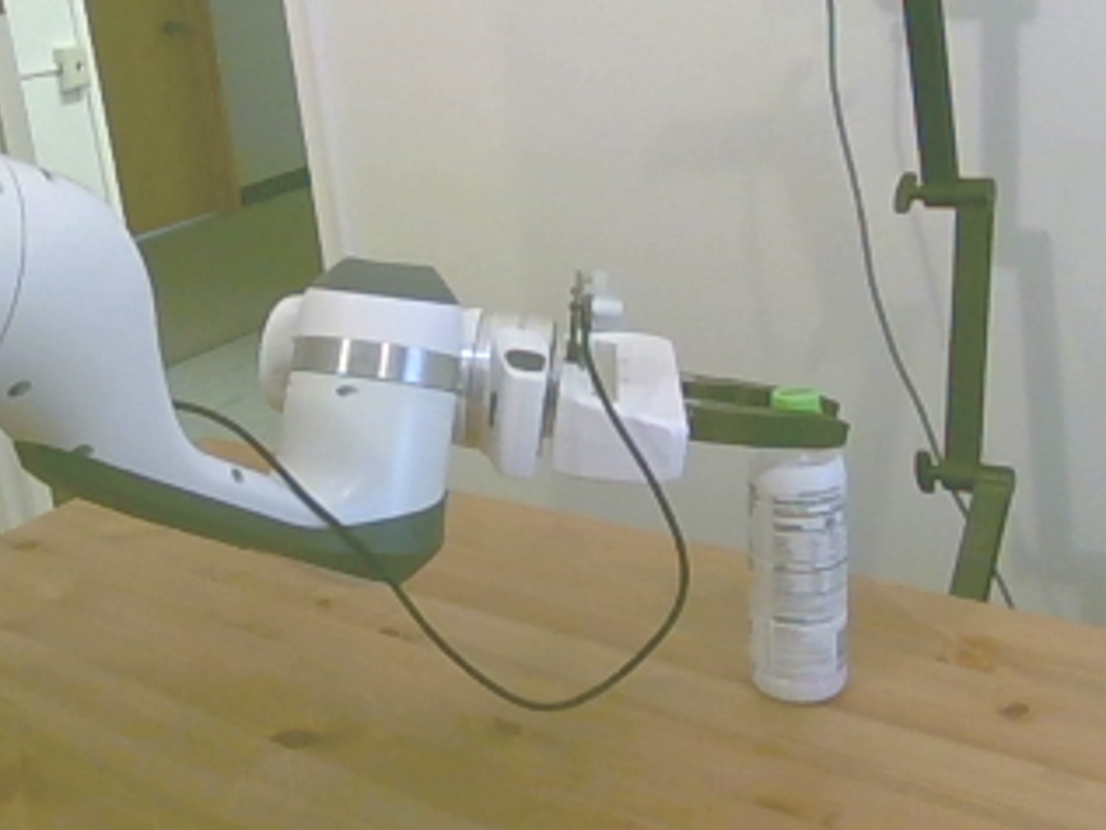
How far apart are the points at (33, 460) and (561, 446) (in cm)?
29.0
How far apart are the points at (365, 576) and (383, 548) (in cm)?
2.1
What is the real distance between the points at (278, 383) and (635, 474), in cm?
22.4
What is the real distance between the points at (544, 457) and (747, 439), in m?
0.126
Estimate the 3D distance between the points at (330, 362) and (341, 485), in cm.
6.5
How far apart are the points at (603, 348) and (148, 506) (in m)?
0.355
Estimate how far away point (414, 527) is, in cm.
73.3
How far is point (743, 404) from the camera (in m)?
0.819
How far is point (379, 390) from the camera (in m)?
0.732
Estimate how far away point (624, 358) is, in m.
0.870
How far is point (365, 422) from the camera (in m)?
0.729
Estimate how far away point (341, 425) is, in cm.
73.1
